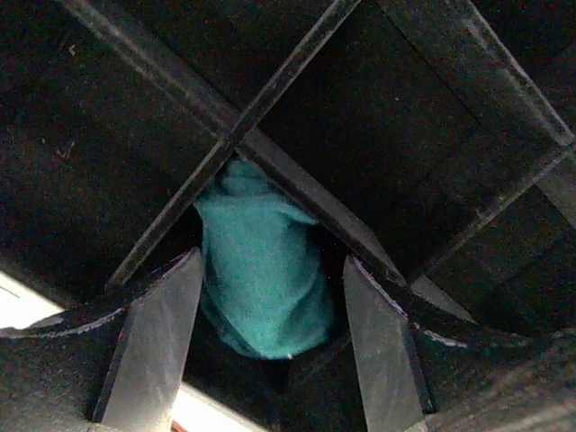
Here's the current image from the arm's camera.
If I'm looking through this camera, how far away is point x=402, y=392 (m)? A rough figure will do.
About 0.08 m.

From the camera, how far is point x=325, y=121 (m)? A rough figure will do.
About 0.16 m.

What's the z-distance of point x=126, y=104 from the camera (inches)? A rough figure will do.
About 6 in.

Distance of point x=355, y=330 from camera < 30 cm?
Yes.

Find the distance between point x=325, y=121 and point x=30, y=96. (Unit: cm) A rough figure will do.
About 14 cm.

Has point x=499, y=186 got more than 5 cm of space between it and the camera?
Yes.

